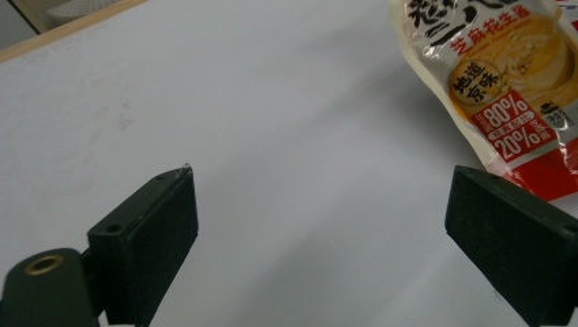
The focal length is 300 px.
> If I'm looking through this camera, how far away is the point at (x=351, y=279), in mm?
140
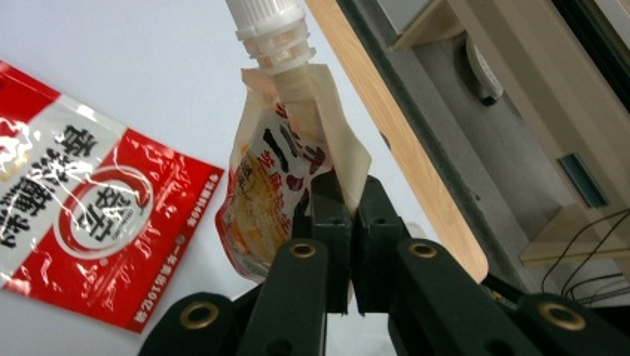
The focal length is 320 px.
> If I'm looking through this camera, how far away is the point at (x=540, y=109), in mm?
1194
